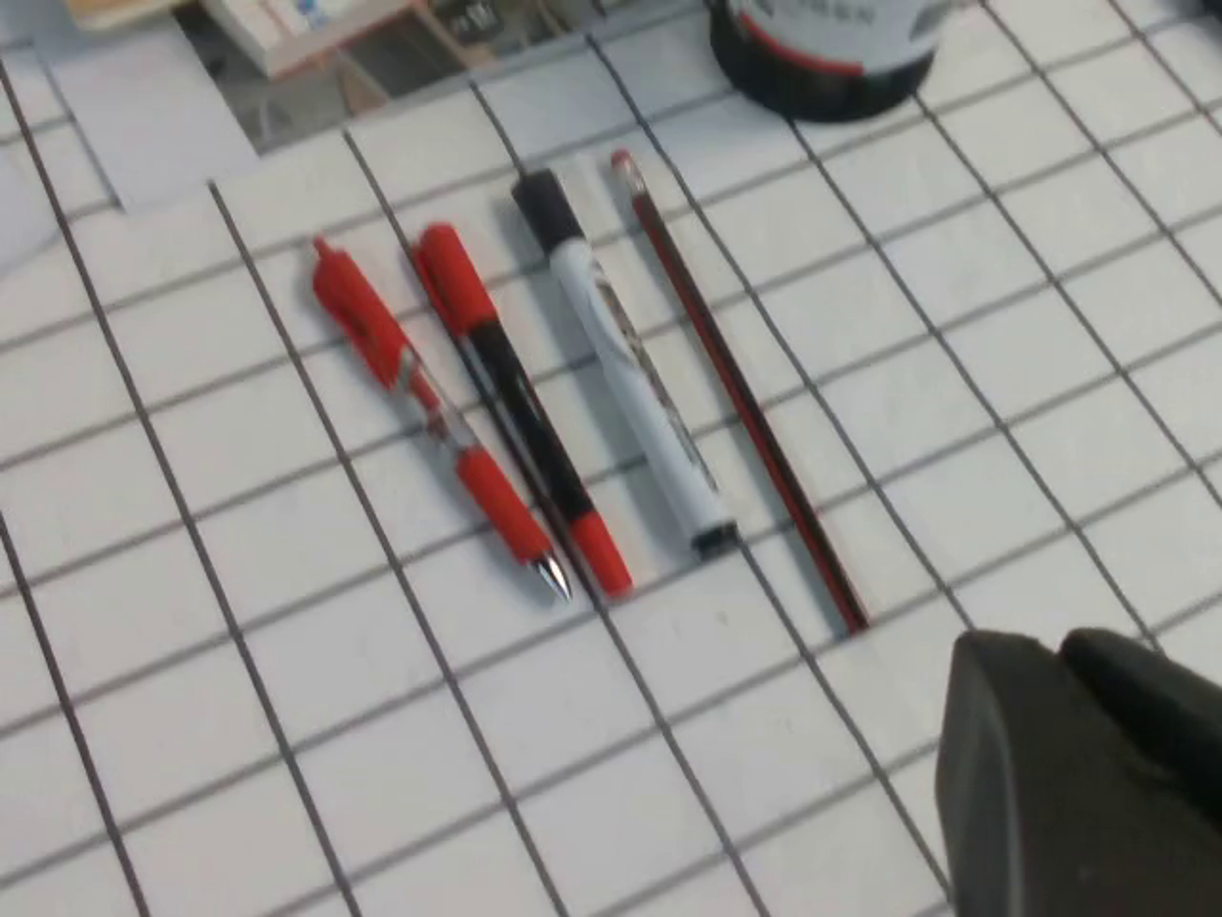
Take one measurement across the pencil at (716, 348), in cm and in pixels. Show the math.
Real size ≈ 18.1 cm
Endpoints: (617, 154), (861, 630)
Size in the image = √((861 − 617)² + (630 − 154)²) = 535 px
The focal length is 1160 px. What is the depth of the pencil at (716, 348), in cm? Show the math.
Distance = focal length × real size ÷ size in the image = 1160 × 18.1 ÷ 535 = 39.2 cm
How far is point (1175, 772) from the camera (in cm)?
9.1
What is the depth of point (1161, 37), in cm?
43.8
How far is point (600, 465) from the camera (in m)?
0.359
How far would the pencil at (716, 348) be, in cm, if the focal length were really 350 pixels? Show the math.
Distance = focal length × real size ÷ size in the image = 350 × 18.1 ÷ 535 = 11.8 cm
